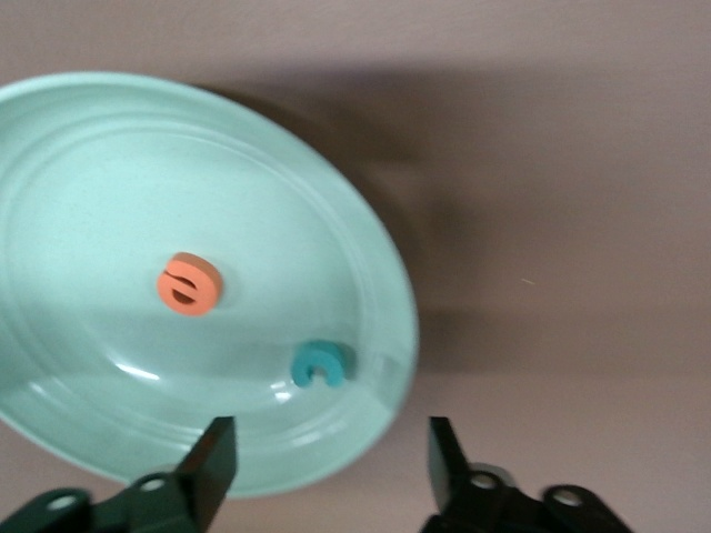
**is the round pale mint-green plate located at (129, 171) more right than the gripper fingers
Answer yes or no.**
no

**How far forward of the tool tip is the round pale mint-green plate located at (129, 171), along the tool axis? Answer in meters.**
0.007 meters

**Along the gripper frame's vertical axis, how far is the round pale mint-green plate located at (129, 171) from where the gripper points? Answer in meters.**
up: 0.100 meters

